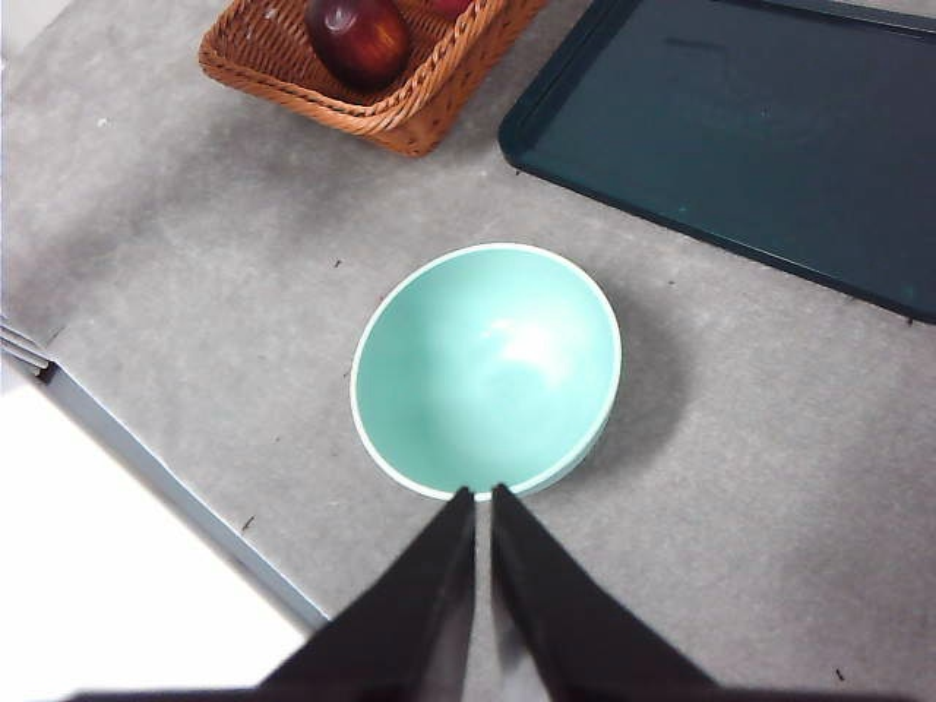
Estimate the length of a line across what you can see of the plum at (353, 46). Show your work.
Actual span ≈ 6.0 cm
Opposite edges: (313, 46), (408, 46)
Span in pixels = 408 − 313 = 95 px
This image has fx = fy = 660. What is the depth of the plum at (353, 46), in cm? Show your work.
Distance = focal length × actual span / span in pixels = 660 × 6.0 / 95 = 41.7 cm
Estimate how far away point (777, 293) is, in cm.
31.3
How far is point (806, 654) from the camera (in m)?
0.249
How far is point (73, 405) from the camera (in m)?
0.427
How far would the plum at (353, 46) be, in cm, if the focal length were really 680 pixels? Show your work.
Distance = focal length × actual span / span in pixels = 680 × 6.0 / 95 = 42.9 cm
